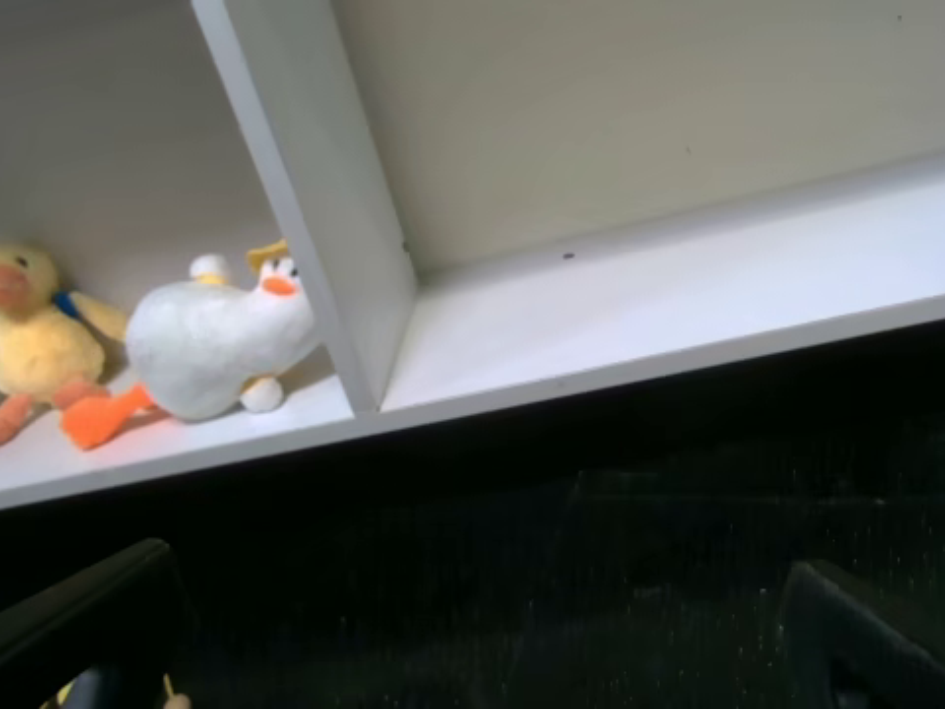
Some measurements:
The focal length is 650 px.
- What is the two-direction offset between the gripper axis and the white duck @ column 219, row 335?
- Go 5.7 in to the left and 2.9 in down.
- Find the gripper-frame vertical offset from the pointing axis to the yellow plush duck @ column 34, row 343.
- It's 4.4 in down.
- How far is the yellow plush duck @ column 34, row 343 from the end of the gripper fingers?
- I'd put it at 17.0 in.
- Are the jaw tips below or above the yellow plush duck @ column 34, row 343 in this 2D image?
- The jaw tips appear below the yellow plush duck @ column 34, row 343 in the 2D image.
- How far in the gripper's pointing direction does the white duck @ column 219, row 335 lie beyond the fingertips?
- That'd be 8.9 in.
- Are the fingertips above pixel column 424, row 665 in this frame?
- Yes.
